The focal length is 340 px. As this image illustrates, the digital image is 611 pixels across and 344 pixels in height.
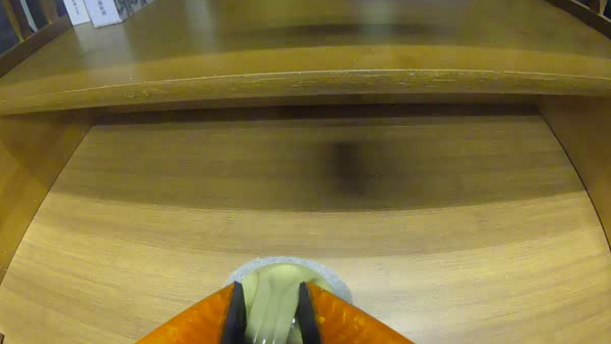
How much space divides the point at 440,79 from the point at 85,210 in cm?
26.8

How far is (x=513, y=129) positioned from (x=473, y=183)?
92 millimetres

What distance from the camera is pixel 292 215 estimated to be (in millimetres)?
219

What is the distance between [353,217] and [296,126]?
110 mm

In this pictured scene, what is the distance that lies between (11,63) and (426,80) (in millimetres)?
341

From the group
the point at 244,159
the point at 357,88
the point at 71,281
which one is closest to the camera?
the point at 357,88

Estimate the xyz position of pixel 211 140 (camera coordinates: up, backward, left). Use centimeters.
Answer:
(3.0, -27.6, 8.0)

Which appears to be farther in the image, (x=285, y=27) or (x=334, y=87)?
(x=285, y=27)

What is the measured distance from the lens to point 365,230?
0.680 feet

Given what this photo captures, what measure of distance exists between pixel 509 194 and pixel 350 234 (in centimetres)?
12.5

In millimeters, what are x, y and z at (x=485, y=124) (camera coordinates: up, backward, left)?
(45, -269, -164)

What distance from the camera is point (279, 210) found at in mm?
223

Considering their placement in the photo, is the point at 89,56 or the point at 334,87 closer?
the point at 334,87

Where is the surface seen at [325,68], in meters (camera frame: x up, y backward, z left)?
(0.054, -0.146, -0.010)

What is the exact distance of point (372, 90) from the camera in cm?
14.7

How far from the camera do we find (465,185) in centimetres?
22.6

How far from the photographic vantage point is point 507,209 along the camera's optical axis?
8.16 inches

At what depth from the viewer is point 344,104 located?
29.8 centimetres

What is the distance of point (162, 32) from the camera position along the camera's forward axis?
0.20 m

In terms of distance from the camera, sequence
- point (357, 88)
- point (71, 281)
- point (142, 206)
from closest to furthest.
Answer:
point (357, 88), point (71, 281), point (142, 206)

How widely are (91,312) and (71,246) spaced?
0.07 metres

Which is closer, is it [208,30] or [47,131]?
[208,30]

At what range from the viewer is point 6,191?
194 mm
